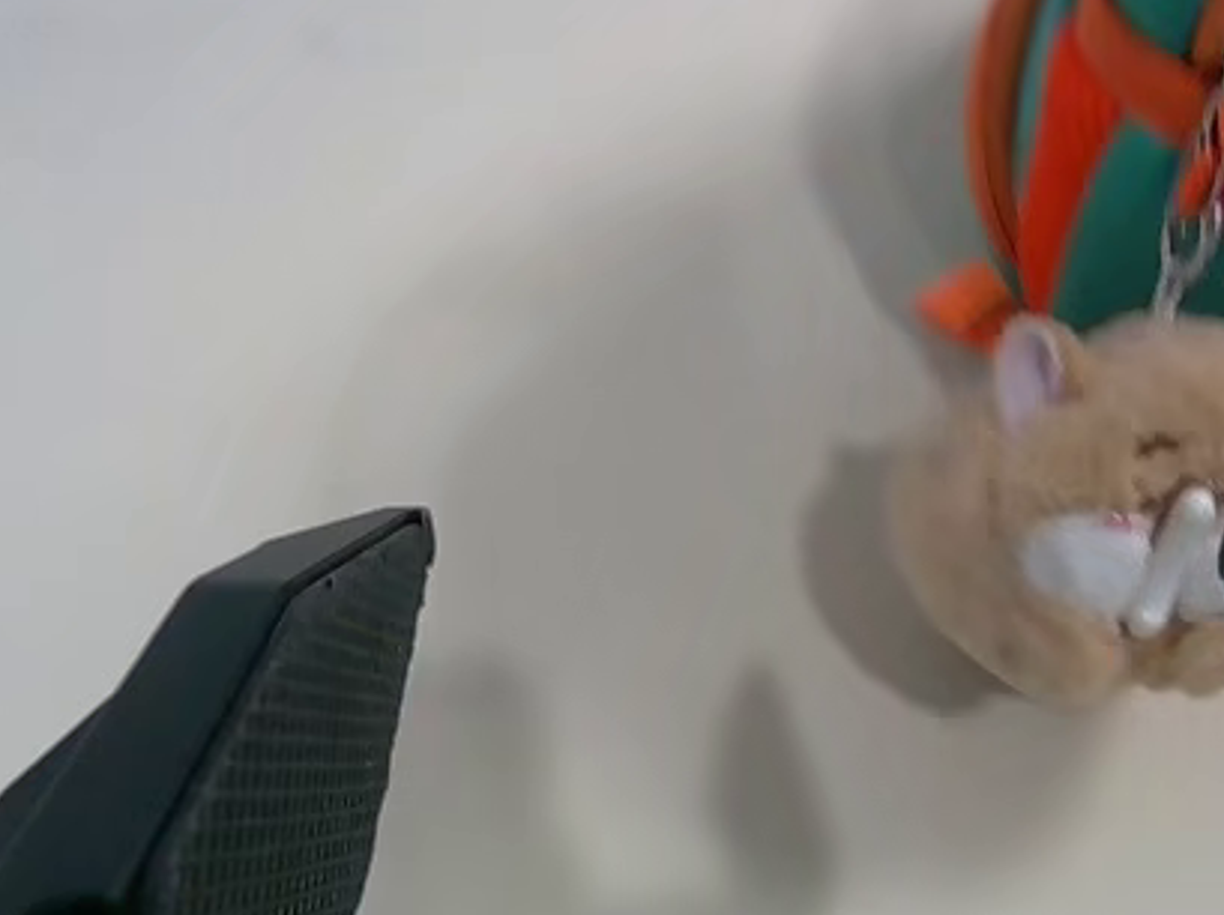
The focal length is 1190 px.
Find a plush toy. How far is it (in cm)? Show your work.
Pixel: (1063, 506)
Endpoints: (1114, 322), (1121, 687)
Size in pixels = sqrt((1121 - 1114)**2 + (687 - 322)**2) = 365 px
Real size ~ 5.6 cm
Distance from the camera = focal length * real size / size in pixels = 1190 * 5.6 / 365 = 18.3 cm
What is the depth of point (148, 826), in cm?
6.0
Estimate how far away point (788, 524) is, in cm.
26.0
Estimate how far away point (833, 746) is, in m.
0.231
